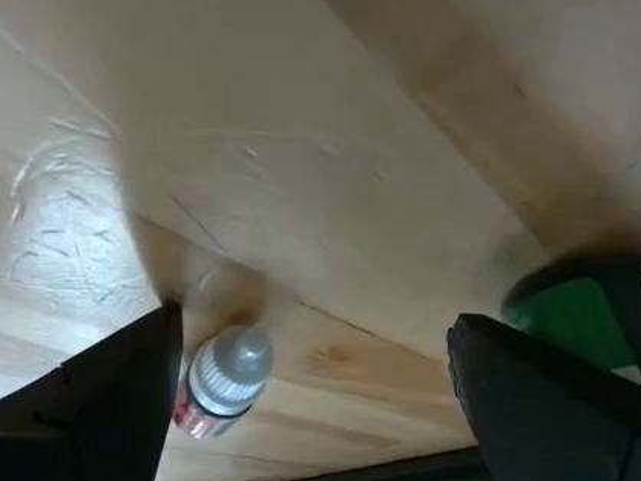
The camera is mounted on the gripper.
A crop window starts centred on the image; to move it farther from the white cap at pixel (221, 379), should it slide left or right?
Right

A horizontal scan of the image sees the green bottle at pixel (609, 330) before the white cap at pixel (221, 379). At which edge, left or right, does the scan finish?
Left

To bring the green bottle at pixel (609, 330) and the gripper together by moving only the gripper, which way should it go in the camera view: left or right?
Right

